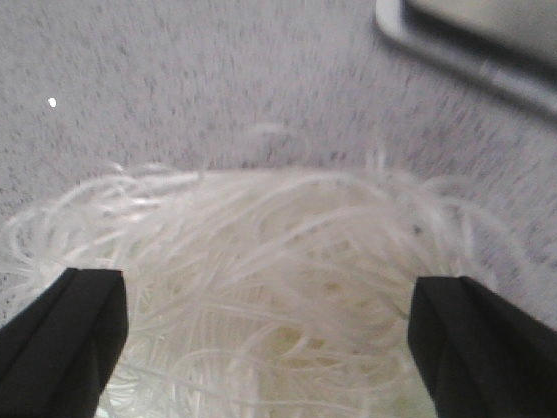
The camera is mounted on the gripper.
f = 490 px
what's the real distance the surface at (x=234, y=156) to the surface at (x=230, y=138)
11 millimetres.
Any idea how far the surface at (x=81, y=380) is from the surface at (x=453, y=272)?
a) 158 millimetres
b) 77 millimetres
a
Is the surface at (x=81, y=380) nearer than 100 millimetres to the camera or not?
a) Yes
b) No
a
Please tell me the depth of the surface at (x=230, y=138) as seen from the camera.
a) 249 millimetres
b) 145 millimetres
a
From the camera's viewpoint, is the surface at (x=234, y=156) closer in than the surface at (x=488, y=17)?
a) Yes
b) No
b
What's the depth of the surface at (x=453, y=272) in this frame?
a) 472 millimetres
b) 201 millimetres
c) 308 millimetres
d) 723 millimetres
b
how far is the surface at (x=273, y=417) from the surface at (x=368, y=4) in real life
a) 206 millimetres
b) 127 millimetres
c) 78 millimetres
a
